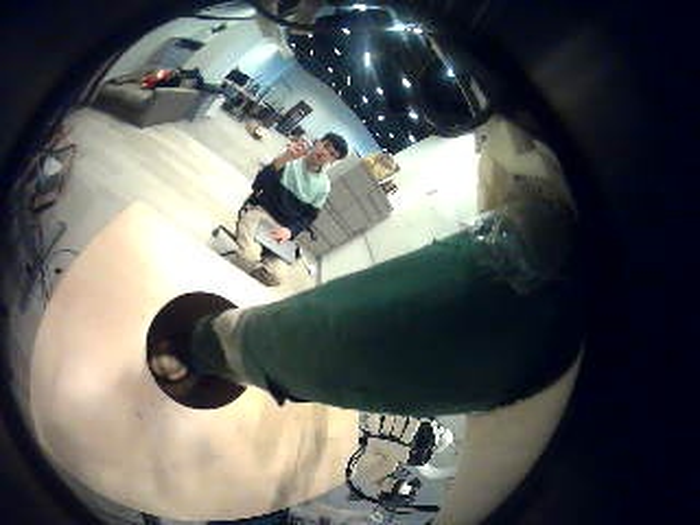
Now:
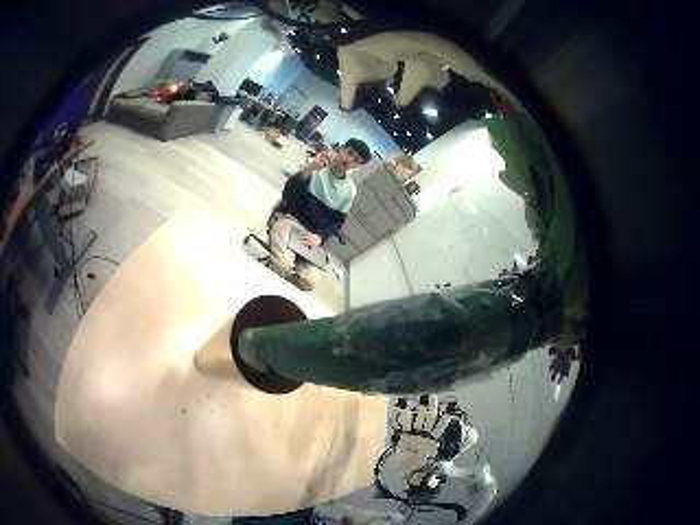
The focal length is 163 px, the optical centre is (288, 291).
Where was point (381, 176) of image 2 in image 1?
[359, 173]
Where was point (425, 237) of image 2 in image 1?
[398, 236]
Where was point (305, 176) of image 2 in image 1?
[278, 166]
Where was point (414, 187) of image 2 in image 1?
[390, 186]
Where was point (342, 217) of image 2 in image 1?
[314, 212]
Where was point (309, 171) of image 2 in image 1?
[283, 162]
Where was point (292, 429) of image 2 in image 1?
[256, 430]
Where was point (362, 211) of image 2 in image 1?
[336, 207]
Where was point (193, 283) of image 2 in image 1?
[147, 276]
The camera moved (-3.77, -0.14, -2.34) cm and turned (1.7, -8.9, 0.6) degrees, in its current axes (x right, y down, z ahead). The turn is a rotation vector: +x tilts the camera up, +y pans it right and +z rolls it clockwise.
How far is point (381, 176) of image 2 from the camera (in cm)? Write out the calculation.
In image 1: (359, 173)
Lens distortion: too large to triangulate
Depth by eye ≈ 143.8 cm
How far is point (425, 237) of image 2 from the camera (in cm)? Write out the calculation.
In image 1: (398, 236)
Lens distortion: too large to triangulate
Depth by eye ≈ 149.3 cm
